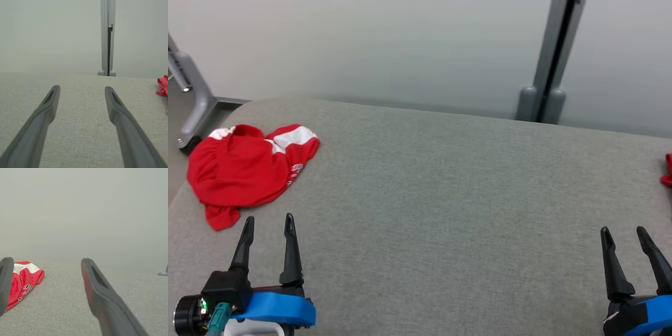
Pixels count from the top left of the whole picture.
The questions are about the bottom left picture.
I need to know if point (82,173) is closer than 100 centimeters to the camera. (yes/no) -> Yes.
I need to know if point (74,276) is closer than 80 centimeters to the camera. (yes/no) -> Yes.
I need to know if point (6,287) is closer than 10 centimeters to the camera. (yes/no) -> Yes.
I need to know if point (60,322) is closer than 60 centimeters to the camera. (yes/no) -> Yes.
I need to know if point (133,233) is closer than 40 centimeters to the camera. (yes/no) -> No.
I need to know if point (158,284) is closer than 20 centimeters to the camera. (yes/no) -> No.
